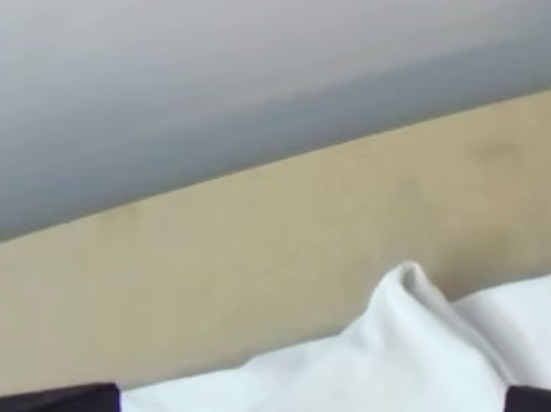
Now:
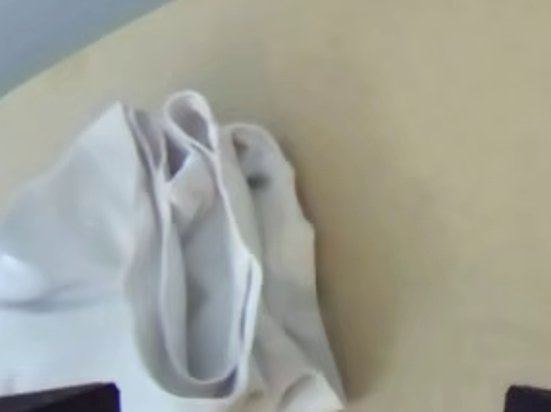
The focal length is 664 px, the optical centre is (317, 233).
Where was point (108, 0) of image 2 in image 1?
[148, 126]
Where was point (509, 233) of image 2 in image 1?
out of view
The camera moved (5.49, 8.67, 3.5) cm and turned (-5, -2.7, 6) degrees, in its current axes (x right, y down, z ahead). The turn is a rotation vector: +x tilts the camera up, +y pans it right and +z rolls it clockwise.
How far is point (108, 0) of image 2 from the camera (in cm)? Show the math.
Match in image 1: (148, 126)
Lens distortion: too large to triangulate
Depth ≈ 61.7 cm
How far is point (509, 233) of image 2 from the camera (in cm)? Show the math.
Match in image 1: out of view, so can't triangulate
Depth ≈ 32.9 cm
